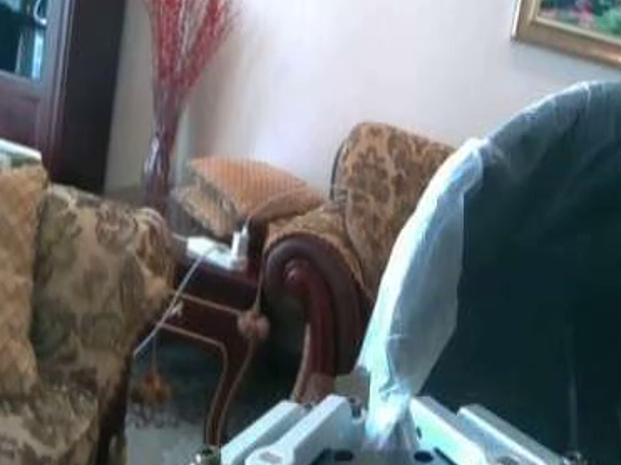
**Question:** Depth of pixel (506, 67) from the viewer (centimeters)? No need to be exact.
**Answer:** 226 cm

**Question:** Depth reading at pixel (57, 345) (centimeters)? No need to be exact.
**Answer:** 109 cm

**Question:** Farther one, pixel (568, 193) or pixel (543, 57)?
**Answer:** Pixel (543, 57)

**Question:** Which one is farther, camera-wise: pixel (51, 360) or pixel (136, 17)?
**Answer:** Pixel (136, 17)

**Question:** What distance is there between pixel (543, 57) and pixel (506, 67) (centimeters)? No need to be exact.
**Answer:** 16 cm

